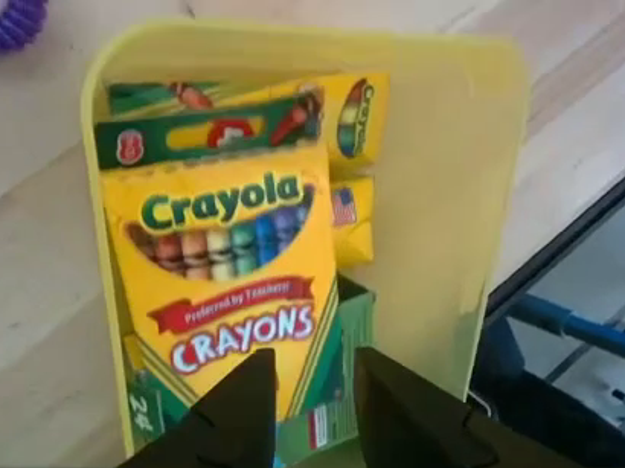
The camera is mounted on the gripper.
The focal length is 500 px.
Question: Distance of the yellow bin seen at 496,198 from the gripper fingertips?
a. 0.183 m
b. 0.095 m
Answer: b. 0.095 m

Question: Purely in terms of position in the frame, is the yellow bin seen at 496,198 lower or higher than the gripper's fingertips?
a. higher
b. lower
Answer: a. higher

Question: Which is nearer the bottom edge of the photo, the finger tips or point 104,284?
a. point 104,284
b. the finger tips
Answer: b. the finger tips

